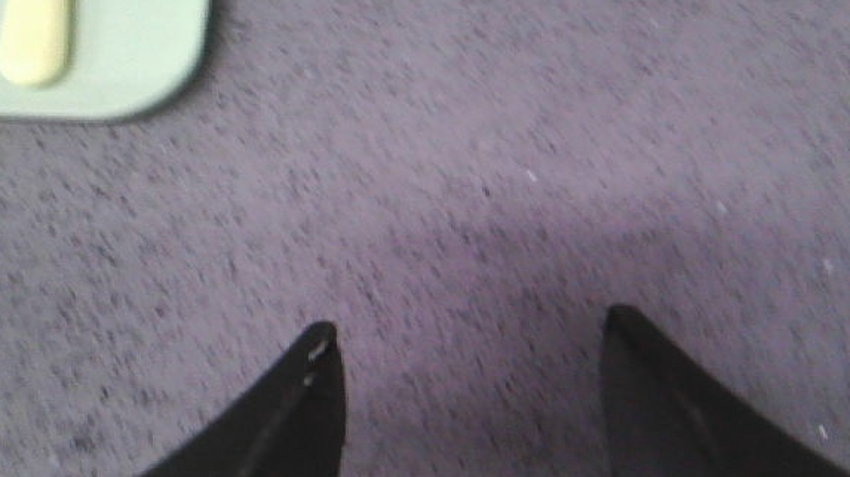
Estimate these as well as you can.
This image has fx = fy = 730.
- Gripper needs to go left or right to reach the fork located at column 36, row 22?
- Left.
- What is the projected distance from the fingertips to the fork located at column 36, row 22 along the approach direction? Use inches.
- 7.1 inches.
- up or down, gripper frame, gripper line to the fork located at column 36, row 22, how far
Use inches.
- Up 1.0 inches.
